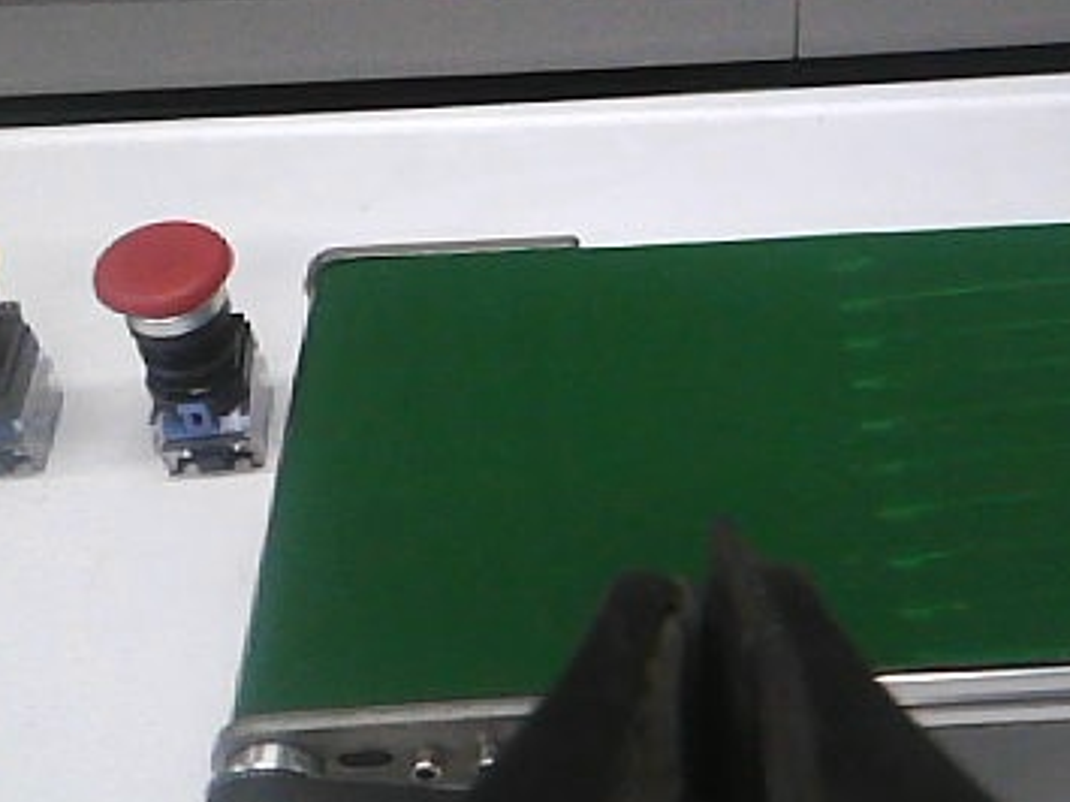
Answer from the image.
Q: check: width of the red button at (161, 269) < 71 millimetres?
A: Yes.
Q: What is the depth value of the red button at (161, 269)? No need to be exact.
A: Approximately 423 millimetres.
